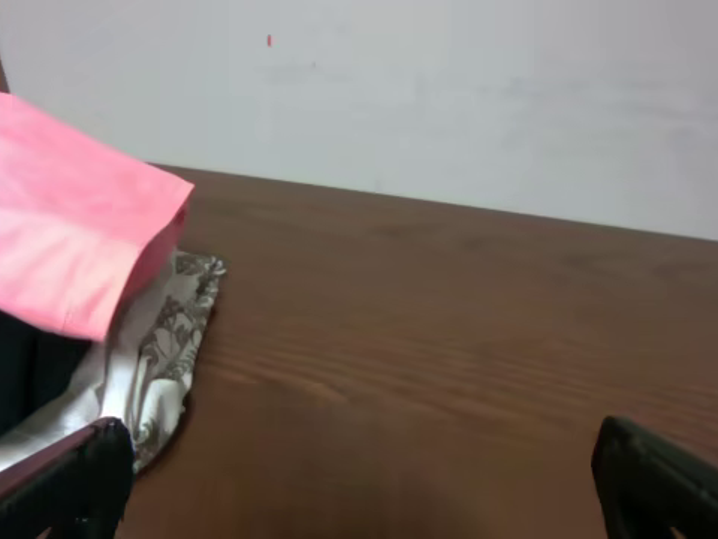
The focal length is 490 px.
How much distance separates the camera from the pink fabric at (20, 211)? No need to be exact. 224 millimeters from the camera.
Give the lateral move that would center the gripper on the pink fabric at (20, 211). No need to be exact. I'd say 155 millimeters left.
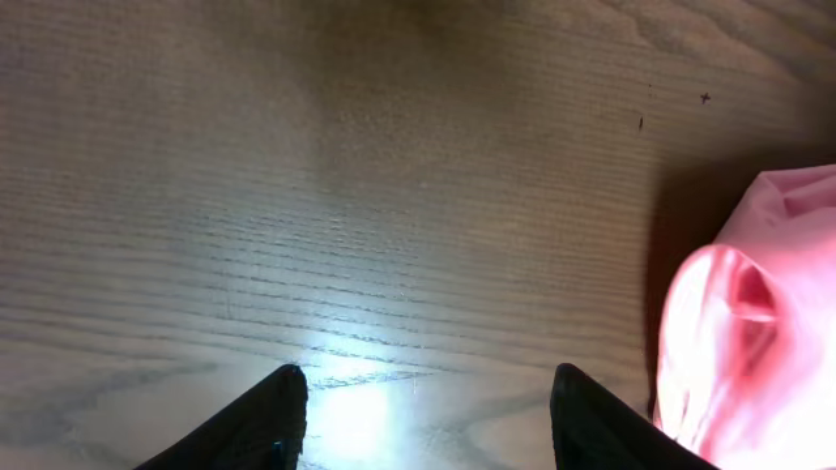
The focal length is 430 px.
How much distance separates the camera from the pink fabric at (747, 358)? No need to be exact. 233 millimeters from the camera.
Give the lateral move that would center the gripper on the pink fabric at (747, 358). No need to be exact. I'd say 182 millimeters right.
